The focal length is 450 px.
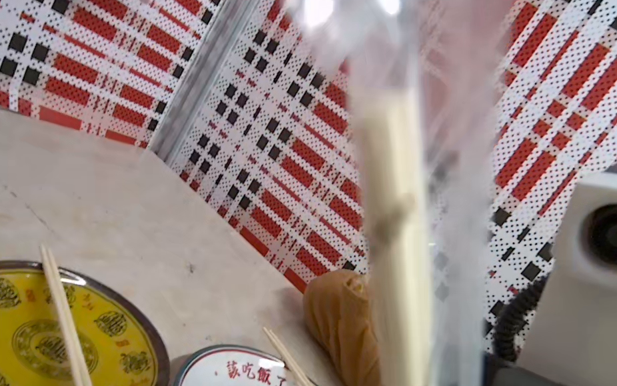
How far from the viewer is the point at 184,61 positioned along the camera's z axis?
839 millimetres

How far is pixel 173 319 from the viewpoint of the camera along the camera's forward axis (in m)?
0.42

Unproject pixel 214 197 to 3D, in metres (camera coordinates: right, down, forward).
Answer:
(-0.177, 0.013, 0.854)

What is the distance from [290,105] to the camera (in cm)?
81.2

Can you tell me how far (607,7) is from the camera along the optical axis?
0.65 m

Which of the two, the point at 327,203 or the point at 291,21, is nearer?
the point at 327,203

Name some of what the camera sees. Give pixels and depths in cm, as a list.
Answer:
- teddy bear (342, 344): 50.6 cm

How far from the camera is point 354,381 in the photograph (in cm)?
48.3

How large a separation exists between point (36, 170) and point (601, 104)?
2.333ft

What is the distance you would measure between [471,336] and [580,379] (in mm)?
129

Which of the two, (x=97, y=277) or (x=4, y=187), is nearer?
(x=97, y=277)

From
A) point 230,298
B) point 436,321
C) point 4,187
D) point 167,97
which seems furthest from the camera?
point 167,97

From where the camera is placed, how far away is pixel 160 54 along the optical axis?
79.7cm

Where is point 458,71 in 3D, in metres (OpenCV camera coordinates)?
(0.017, -0.012, 0.053)

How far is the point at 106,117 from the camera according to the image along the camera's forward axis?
77.4 centimetres

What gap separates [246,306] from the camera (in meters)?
0.54

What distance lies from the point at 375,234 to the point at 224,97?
0.84m

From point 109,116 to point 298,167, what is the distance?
0.32 metres
